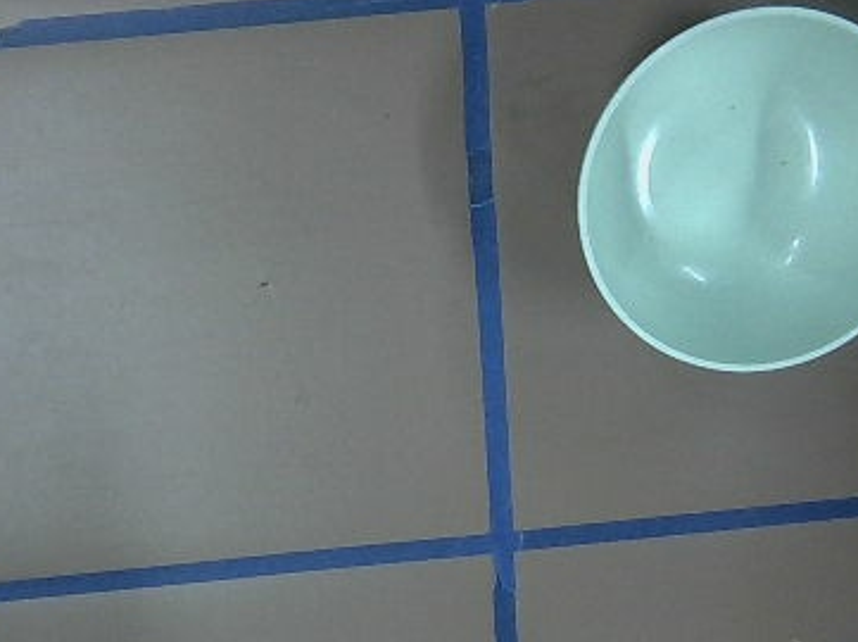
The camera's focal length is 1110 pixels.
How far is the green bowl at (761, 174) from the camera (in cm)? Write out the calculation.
Real span ≈ 13.5 cm
Edges: (760, 8), (760, 369)
Apparent span = 369 - 8 = 361 px
Distance from the camera = focal length · real span / apparent span = 1110 · 13.5 / 361 = 41.5 cm
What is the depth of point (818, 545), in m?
0.51
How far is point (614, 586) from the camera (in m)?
0.51
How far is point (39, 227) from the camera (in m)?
0.45
